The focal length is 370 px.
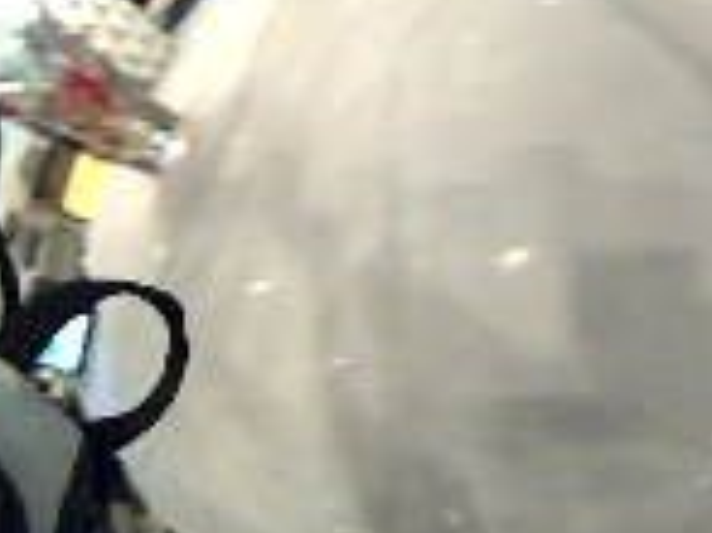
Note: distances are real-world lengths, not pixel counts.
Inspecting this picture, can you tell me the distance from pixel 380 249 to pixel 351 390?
79 mm

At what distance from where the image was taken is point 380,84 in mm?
241

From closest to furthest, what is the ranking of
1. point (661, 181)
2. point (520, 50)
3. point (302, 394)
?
point (661, 181) < point (520, 50) < point (302, 394)

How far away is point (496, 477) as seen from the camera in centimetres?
15.1

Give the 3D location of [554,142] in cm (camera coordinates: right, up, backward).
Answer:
(9.3, 5.7, -15.4)

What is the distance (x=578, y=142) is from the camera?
0.478ft

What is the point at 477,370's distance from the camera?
0.16 meters

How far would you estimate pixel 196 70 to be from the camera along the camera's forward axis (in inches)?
22.61

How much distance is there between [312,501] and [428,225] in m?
0.18

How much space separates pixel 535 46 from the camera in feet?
0.55

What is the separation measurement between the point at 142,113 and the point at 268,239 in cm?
30.8

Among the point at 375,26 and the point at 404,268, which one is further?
the point at 375,26

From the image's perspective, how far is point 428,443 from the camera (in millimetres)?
175

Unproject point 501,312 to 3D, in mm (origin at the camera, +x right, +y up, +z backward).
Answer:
(64, -22, -161)

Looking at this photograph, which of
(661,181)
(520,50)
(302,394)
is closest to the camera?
(661,181)

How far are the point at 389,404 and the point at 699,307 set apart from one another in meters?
0.15

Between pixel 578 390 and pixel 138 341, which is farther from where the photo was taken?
pixel 138 341

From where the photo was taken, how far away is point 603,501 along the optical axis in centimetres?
12.0

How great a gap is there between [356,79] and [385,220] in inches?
4.84

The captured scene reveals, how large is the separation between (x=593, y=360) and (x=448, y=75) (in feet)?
0.59

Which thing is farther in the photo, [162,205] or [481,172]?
[162,205]

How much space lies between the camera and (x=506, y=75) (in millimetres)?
176

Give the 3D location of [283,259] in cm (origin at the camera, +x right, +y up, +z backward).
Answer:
(-5.0, 0.4, -26.2)
